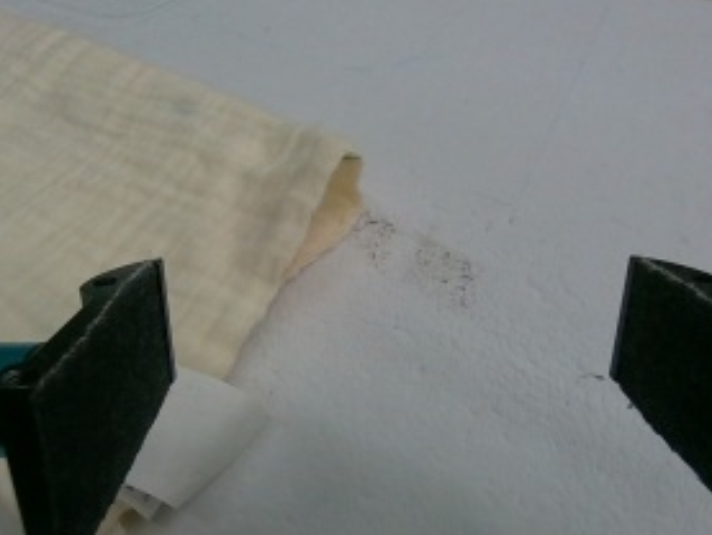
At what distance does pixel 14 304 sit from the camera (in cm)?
15.8

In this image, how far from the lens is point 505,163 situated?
22.0cm

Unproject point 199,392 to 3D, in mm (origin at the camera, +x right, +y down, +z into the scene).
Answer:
(-41, 32, 143)

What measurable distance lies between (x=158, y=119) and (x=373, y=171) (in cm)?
8.9

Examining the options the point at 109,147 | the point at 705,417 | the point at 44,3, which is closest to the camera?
the point at 705,417

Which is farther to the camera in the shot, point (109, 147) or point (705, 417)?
point (109, 147)

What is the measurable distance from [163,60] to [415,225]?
14.7cm

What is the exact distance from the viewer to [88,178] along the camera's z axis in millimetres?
196

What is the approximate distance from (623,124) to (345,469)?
0.20 m

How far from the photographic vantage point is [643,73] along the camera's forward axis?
0.28m

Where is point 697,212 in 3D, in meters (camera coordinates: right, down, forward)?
(0.126, -0.020, 0.211)

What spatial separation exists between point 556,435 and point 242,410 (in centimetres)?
8.1

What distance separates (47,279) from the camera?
165mm

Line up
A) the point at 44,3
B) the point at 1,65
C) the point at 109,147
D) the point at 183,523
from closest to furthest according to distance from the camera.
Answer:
the point at 183,523 → the point at 109,147 → the point at 1,65 → the point at 44,3

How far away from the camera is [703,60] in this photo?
0.956 ft

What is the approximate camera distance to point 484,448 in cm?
14.2

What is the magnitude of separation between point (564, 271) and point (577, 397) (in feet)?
0.15

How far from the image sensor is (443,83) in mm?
256

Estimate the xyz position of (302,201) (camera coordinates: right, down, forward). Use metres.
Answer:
(-0.018, -0.021, 0.180)

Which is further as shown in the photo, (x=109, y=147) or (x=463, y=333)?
(x=109, y=147)

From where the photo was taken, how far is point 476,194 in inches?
8.16

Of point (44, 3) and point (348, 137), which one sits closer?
point (348, 137)

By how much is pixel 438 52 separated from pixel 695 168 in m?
0.12
